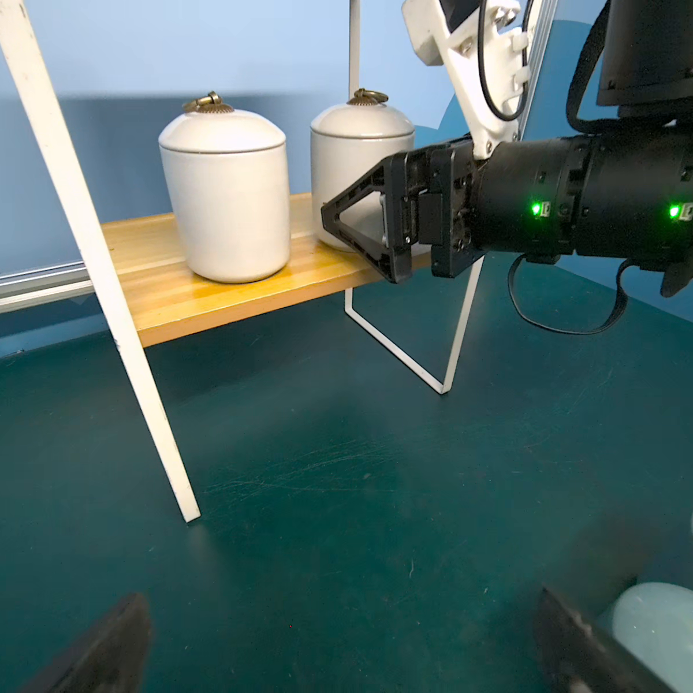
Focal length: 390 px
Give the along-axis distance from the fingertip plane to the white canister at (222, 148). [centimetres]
17.5
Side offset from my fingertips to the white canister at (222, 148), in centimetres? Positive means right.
-6.3
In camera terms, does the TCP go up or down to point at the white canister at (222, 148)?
up
